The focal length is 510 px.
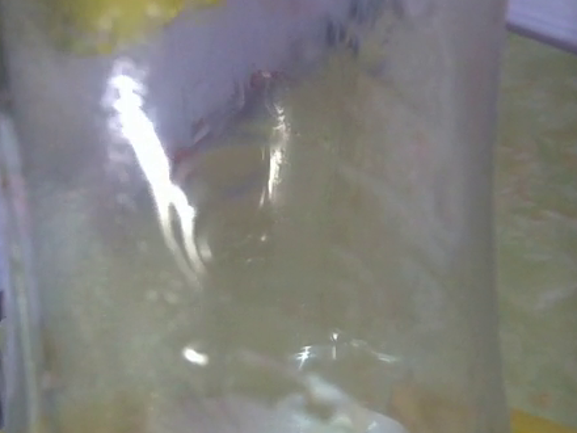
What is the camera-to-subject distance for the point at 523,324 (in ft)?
1.400

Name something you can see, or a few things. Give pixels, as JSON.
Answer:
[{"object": "bottle", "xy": [258, 219]}]

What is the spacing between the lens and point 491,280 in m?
0.441

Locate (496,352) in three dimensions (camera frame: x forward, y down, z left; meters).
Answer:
(0.411, 0.107, -0.163)

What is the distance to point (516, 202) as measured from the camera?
1.609 feet

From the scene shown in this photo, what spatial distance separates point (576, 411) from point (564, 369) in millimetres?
31

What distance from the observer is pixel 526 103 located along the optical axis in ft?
1.816

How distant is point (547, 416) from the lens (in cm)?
38.5

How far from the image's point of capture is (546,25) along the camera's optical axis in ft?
1.942

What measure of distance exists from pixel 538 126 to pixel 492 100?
0.058 metres

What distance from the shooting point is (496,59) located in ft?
1.960

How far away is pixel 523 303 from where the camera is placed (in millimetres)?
436

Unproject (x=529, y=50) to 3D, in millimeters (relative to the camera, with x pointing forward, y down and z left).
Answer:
(595, -191, -276)
